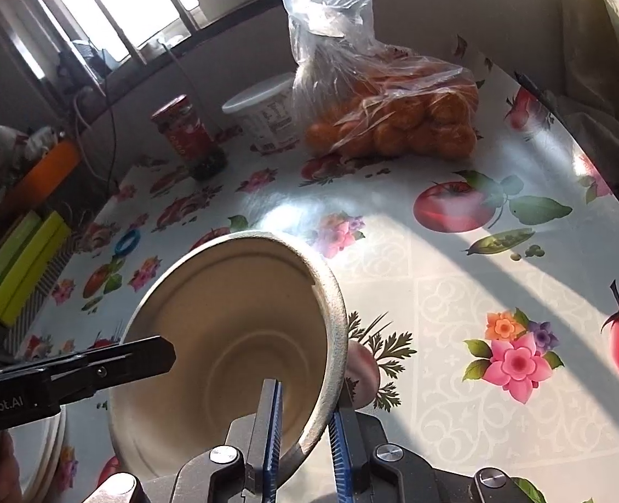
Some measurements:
> How much distance lies between the surface at x=129, y=59 and the surface at x=20, y=221, point to point?
(a) 56.9 inches
(b) 25.2 inches
(c) 37.8 inches
(d) 16.7 inches
d
> Does the gap between the lens and the surface at x=429, y=147 exceed 5 inches?
(a) Yes
(b) No
a
> Checking: how far is the surface at x=86, y=206 from the surface at x=186, y=143?
(a) 40.3 inches
(b) 26.7 inches
(c) 60.9 inches
(d) 17.7 inches
d
> Guess how far the surface at x=86, y=206 is from the lens.
(a) 28.0 inches
(b) 41.4 inches
a
> From this vantage point, how far off is the surface at x=20, y=221?
(a) 21.7 inches
(b) 14.1 inches
a
> Depth-wise, the surface at x=186, y=143 or the surface at x=129, y=59: which comes first?
(a) the surface at x=186, y=143
(b) the surface at x=129, y=59
a
> I'm wondering how far the surface at x=429, y=147 is from the surface at x=359, y=442.
(a) 18.0 inches
(b) 28.1 inches
(c) 11.5 inches
c
